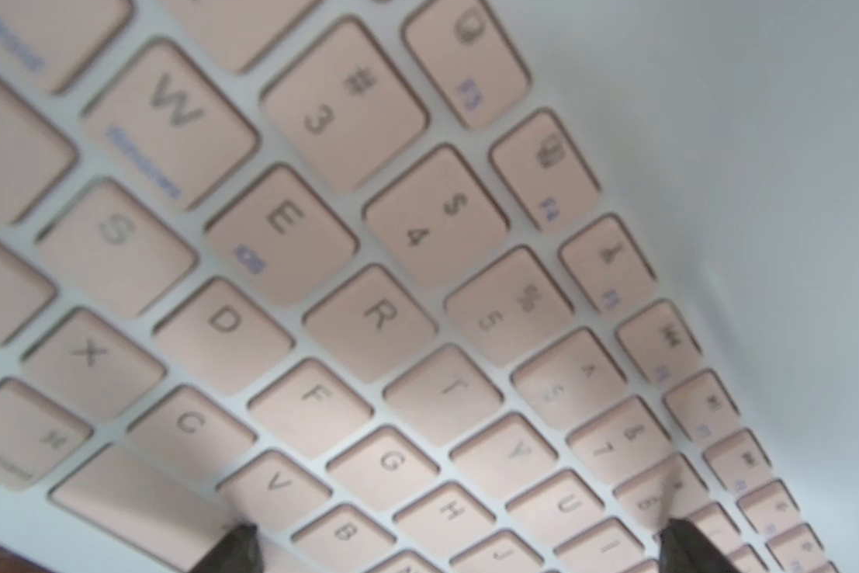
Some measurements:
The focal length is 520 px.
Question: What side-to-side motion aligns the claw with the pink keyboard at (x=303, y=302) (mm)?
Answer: 21 millimetres left

